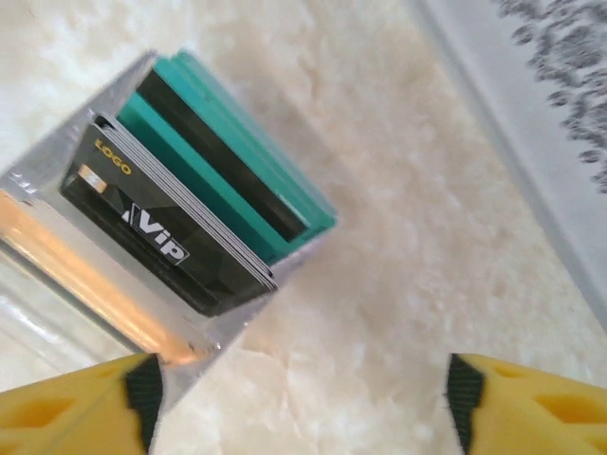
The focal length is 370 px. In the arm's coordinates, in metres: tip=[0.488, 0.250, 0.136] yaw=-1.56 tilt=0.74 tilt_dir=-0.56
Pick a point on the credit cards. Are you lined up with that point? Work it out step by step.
Credit cards: pixel (181, 246)
Where the gripper would land if it went straight down: (233, 340)
Offset right in the image ≈ -0.023 m
Offset up in the image ≈ 0.037 m
Image right, in the arm's axes = (cos(yaw), sin(yaw)) = (cos(-1.56), sin(-1.56)) = (0.011, -1.000)
Image up, in the arm's axes = (-sin(yaw), cos(yaw)) = (1.000, 0.011)
Move = offset right * image right + offset up * image up = -0.023 * (0.011, -1.000) + 0.037 * (1.000, 0.011) = (0.037, 0.023) m
New position = tip + move = (0.488, 0.250) + (0.037, 0.023) = (0.525, 0.273) m
Length of the move = sqrt(0.037^2 + 0.023^2) = 0.044 m
Lined up (within 0.02 m)? 0.044 >= 0.02, so no
